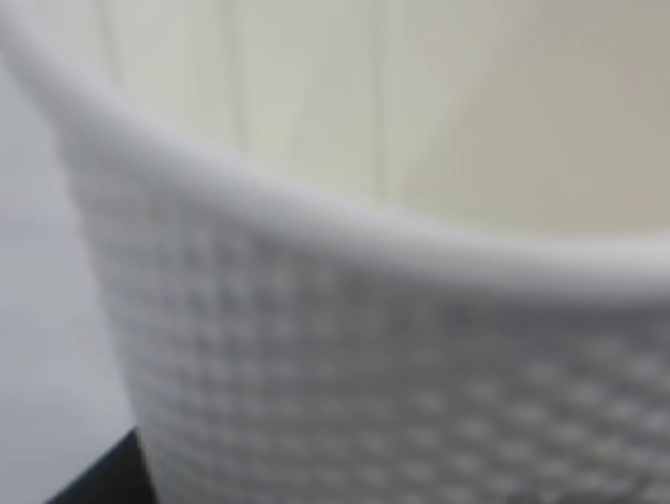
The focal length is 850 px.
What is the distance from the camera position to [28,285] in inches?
15.65

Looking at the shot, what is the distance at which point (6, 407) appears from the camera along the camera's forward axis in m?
0.342

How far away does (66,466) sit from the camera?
32.4 cm

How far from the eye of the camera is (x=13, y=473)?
1.048 feet

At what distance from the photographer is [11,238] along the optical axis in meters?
0.421

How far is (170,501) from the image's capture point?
0.302 feet

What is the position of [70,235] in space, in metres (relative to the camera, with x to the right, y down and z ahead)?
(-0.128, -0.008, 0.429)

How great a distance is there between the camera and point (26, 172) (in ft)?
1.524

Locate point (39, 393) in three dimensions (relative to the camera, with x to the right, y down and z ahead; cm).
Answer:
(-11.6, 5.6, 35.0)

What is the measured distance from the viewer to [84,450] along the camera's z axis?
1.085 ft
